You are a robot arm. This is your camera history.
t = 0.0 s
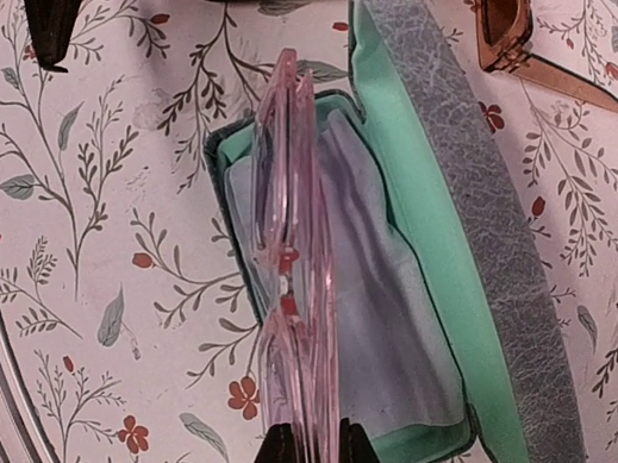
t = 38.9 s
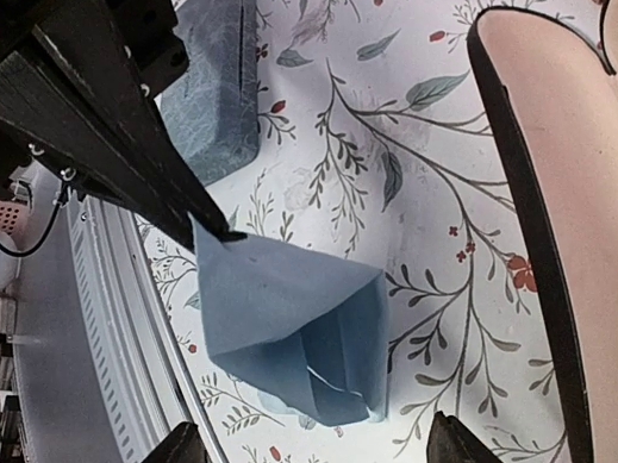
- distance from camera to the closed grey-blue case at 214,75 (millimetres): 219
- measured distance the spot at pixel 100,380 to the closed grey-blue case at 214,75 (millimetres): 276
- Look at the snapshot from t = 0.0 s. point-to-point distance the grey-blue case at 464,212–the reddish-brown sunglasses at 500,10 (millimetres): 139
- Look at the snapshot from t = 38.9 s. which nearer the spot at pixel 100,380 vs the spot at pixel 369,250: spot at pixel 369,250
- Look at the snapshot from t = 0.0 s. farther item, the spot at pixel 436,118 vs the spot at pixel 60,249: spot at pixel 60,249
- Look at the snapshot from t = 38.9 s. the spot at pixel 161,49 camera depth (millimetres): 141
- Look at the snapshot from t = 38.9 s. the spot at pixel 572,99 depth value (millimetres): 118
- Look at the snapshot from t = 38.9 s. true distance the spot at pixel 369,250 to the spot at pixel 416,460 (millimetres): 90
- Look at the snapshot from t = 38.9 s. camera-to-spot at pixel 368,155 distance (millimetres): 183
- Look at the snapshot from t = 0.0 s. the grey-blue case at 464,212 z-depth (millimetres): 85
